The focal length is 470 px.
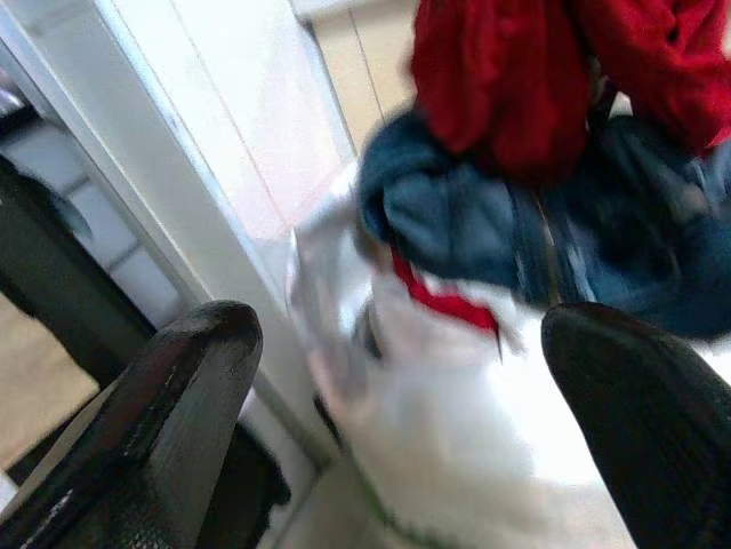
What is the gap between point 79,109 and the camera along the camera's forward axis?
48.0cm

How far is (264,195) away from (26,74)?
0.840 ft

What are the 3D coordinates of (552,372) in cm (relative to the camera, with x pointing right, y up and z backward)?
(4.1, -2.2, -10.4)

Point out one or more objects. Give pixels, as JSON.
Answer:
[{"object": "bag", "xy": [480, 456]}]

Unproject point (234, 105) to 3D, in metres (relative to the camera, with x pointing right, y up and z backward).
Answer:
(-0.146, 0.182, -0.504)

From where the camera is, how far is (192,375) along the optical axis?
0.07m

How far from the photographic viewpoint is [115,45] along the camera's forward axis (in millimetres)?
420

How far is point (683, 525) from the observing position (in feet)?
0.21

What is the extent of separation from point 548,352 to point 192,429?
75 mm

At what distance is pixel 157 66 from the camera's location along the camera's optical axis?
43.6 centimetres

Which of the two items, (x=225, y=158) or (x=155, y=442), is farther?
(x=225, y=158)

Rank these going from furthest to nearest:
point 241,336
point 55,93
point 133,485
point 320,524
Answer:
point 320,524 → point 55,93 → point 241,336 → point 133,485

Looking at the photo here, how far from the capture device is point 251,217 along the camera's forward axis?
0.56 meters

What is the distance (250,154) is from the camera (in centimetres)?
53.3

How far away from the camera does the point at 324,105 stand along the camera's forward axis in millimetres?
608

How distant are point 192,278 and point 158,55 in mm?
325

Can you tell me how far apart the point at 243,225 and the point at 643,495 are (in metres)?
0.52

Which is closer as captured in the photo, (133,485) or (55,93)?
(133,485)
